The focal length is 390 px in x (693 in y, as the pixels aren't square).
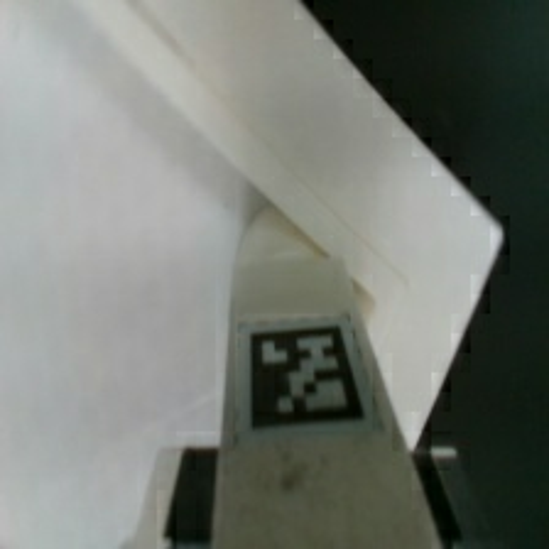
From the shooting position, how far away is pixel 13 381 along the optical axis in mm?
136

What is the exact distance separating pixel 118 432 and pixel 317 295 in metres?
0.09

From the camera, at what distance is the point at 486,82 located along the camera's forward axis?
0.13m

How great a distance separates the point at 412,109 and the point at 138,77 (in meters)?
0.09

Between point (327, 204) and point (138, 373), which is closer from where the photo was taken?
point (327, 204)

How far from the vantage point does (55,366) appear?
13.6 centimetres

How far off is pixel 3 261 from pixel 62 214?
0.02 m

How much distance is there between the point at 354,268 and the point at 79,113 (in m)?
0.09

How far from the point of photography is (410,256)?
4.31 inches

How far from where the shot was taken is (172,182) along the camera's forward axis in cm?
12.6

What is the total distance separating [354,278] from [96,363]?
92 mm

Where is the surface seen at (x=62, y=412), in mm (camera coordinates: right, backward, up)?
(-78, -140, -29)

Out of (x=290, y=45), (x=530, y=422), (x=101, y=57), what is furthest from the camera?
(x=530, y=422)

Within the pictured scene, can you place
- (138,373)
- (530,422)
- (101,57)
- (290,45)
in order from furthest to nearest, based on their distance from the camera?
(530,422), (138,373), (101,57), (290,45)

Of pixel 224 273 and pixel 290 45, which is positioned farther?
pixel 224 273

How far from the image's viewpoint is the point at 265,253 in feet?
0.37

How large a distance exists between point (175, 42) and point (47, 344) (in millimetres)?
82

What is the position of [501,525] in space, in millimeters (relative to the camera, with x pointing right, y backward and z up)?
(97, -169, -63)

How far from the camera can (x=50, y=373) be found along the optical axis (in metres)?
0.14

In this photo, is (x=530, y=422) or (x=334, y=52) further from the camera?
(x=530, y=422)

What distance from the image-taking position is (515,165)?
136 millimetres

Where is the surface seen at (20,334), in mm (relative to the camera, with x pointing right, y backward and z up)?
(-88, -133, -12)

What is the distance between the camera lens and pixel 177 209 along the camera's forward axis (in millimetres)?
128
